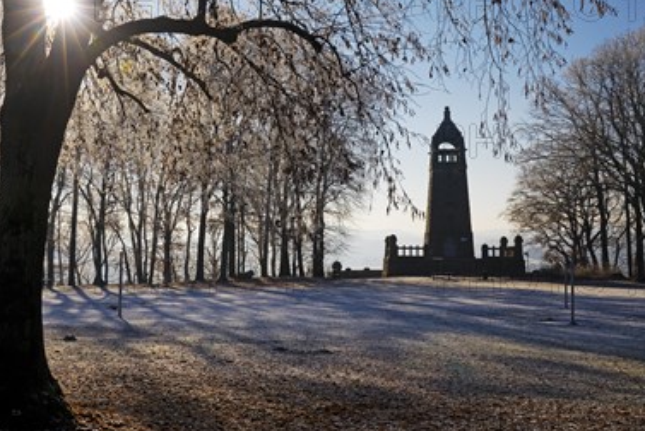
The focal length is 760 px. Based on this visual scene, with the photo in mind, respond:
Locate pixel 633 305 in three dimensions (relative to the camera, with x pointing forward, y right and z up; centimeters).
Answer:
(2318, 909, -262)

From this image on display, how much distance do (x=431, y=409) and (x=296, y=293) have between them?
2104 cm

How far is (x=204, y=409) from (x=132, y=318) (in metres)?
10.6

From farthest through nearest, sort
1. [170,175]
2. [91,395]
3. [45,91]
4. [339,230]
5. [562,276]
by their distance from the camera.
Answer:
1. [339,230]
2. [562,276]
3. [170,175]
4. [91,395]
5. [45,91]

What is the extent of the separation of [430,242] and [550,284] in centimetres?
1093

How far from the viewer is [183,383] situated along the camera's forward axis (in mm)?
8165

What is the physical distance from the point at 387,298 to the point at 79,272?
3431 centimetres

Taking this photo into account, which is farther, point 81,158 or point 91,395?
point 81,158

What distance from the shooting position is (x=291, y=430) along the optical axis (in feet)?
20.1

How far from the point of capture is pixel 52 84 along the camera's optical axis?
6098 millimetres

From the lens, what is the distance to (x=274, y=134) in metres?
7.58

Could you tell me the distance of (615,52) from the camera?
38.9 meters

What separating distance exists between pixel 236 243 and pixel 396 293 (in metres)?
19.2

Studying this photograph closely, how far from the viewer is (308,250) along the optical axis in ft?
177

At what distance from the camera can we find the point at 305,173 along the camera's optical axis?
278 inches

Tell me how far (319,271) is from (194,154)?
31627 millimetres

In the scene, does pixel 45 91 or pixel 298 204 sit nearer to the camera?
pixel 45 91

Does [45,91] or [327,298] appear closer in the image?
[45,91]

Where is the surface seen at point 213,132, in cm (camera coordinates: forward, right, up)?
(863, -126, 95)

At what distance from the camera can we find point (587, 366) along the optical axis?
1072 cm

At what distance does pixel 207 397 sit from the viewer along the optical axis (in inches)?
291

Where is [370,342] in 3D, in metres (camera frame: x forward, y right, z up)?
(12.99, 0.79, -2.15)

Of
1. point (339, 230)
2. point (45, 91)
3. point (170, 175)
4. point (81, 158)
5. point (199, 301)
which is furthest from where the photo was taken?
point (339, 230)
